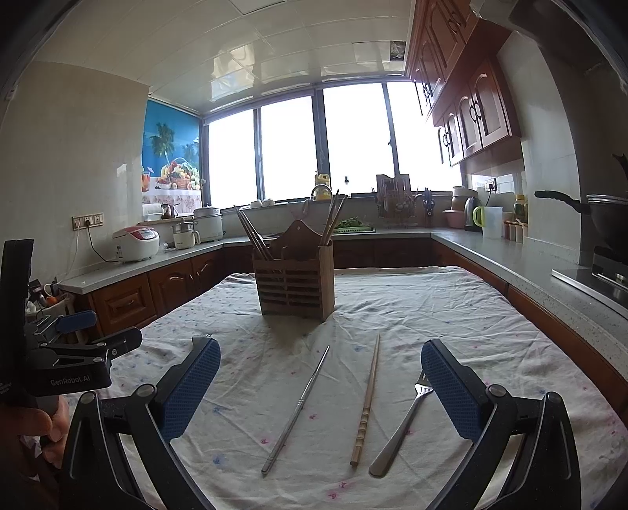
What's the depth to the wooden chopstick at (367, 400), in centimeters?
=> 22.7 cm
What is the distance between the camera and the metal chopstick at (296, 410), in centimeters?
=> 22.2 cm
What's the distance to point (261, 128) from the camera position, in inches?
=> 84.7 in
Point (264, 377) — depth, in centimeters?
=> 28.3 cm
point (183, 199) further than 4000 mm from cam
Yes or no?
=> No
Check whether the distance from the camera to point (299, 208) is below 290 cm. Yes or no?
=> Yes
